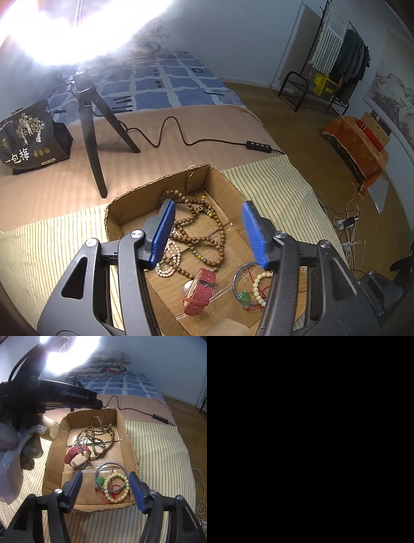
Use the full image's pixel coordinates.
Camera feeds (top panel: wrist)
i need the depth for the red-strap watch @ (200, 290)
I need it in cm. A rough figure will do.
13 cm
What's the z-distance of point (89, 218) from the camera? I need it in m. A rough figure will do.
0.20 m
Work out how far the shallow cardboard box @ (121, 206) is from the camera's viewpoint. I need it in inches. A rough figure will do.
7 in
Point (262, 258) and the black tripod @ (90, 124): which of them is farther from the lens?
The black tripod @ (90, 124)
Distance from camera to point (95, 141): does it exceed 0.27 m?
No
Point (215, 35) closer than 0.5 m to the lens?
No
